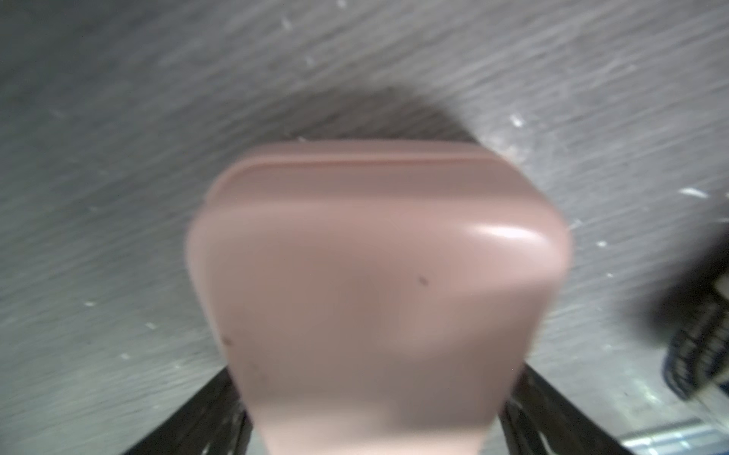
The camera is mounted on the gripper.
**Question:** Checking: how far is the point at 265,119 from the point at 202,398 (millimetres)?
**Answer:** About 74 millimetres

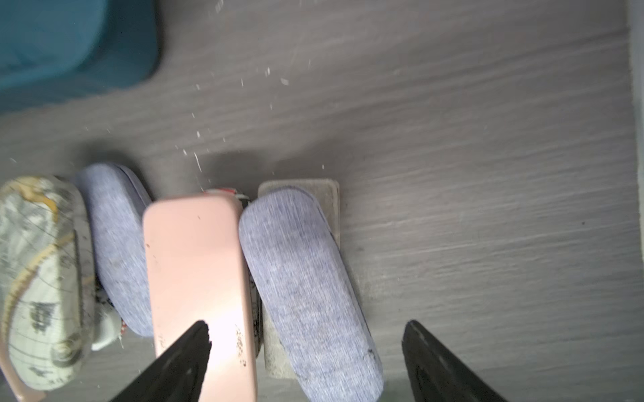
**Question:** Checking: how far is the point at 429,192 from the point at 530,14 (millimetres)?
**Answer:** About 152 millimetres

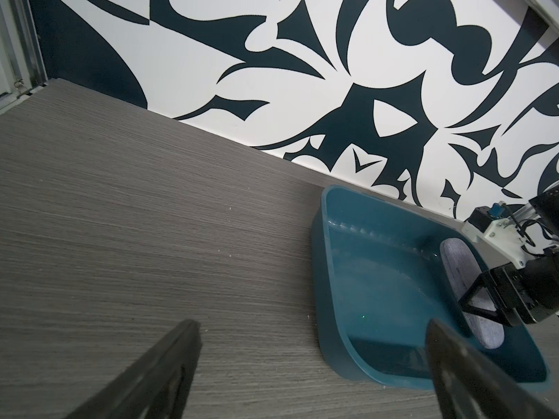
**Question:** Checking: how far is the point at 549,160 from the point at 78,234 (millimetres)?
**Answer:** About 965 millimetres

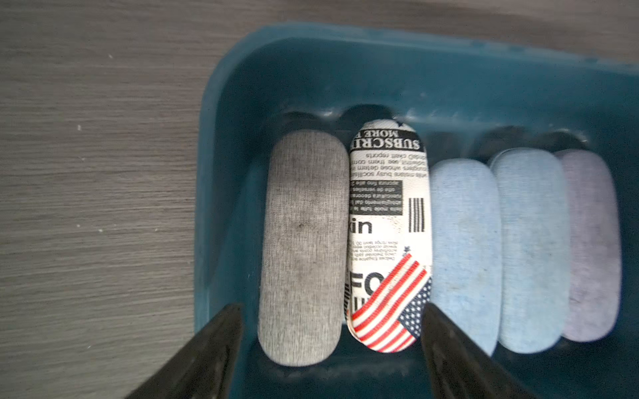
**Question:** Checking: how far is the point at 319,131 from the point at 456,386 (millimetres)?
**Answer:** About 138 millimetres

